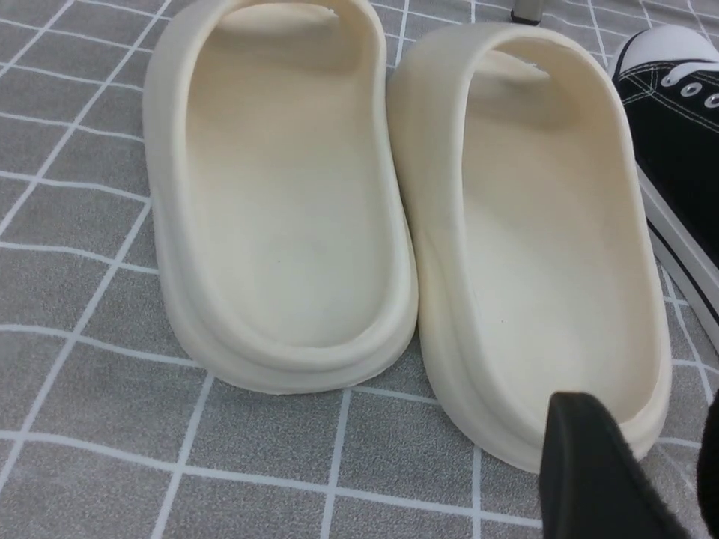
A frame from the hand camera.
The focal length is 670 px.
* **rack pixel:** not in the image
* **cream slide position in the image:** [547, 240]
